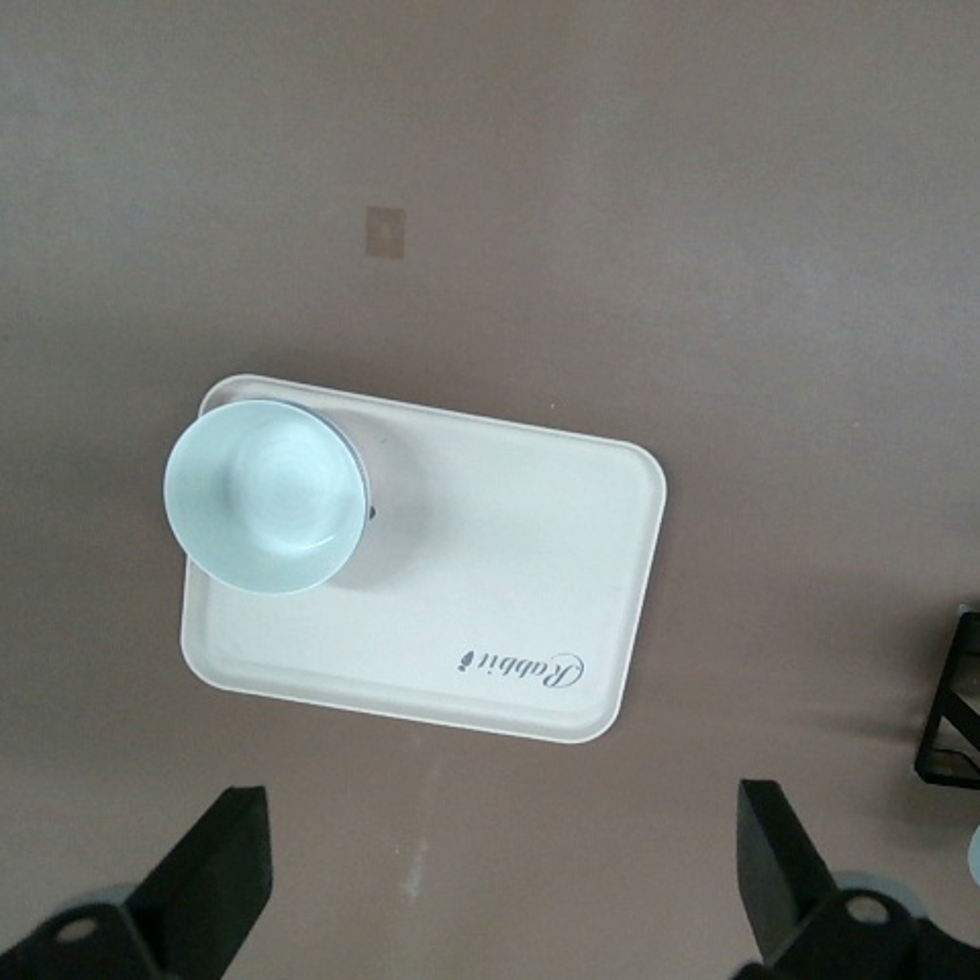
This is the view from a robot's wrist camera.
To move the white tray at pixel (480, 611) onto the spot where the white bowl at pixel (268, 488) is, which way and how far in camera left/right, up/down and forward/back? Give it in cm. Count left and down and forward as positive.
13.4, -8.4, -3.7
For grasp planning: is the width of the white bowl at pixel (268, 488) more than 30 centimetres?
No.
